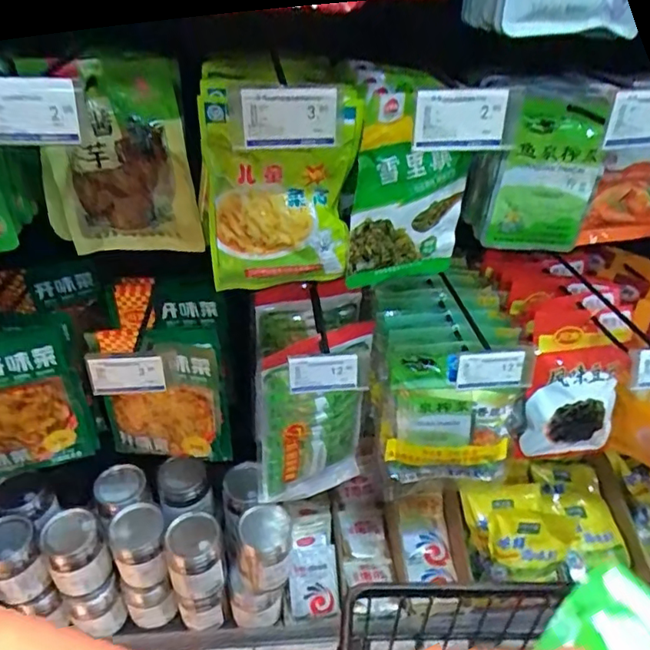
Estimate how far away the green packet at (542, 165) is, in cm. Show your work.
Edge pixels: (541, 96), (541, 250)
True span ≈ 15.4 cm
Span in pixels = 250 - 96 = 154 px
Focal length ≈ 540 px
Depth = focal length · true span / span in pixels = 540 · 15.4 / 154 = 54.0 cm
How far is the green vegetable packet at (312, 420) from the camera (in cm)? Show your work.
Edge pixels: (330, 332), (322, 492)
True span ≈ 20.0 cm
Span in pixels = √((330 - 322)² + (492 - 332)²) = 160 px
Depth = focal length · true span / span in pixels = 540 · 20.0 / 160 = 67.5 cm
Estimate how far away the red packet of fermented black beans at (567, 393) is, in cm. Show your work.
Edge pixels: (574, 349), (574, 455)
True span ≈ 13.7 cm
Span in pixels = 455 - 349 = 106 px
Depth = focal length · true span / span in pixels = 540 · 13.7 / 106 = 69.8 cm
